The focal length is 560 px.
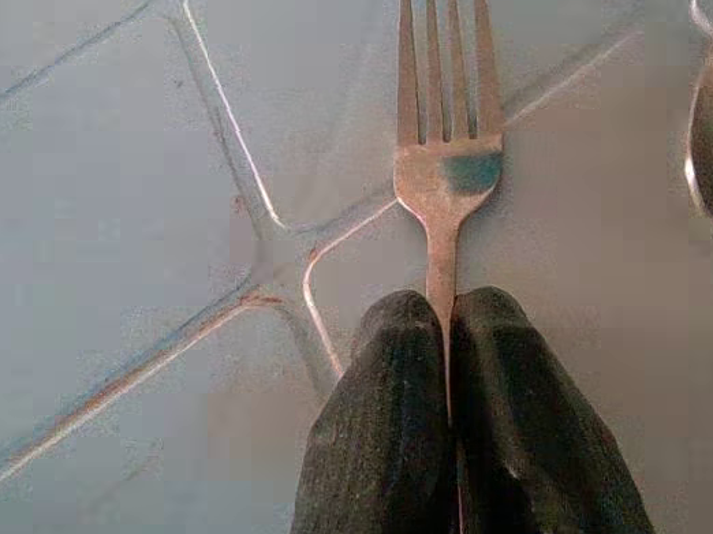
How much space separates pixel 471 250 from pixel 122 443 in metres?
0.078

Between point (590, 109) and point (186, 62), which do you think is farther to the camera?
point (186, 62)

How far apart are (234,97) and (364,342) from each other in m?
0.082

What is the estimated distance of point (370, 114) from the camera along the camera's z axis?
13.0 centimetres

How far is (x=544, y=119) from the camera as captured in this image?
0.118m

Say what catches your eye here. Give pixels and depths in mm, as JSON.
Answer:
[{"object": "fork", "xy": [447, 183], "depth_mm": 117}]

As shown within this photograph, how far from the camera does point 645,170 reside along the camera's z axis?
0.355 ft

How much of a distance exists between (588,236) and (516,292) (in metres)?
0.018

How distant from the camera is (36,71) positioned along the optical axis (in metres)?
0.169

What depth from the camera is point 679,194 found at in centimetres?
10.5

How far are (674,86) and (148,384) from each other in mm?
126

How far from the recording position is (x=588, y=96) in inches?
4.66

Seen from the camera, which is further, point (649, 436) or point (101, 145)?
point (101, 145)

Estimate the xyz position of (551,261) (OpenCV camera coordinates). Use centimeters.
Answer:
(3.7, -0.1, 10.4)

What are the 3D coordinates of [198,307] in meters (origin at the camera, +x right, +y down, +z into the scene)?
(-0.033, 0.009, 0.119)

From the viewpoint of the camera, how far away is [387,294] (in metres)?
0.109

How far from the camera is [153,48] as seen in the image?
16.1 cm

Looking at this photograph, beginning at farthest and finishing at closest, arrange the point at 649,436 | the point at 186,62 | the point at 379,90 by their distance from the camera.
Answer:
1. the point at 186,62
2. the point at 379,90
3. the point at 649,436
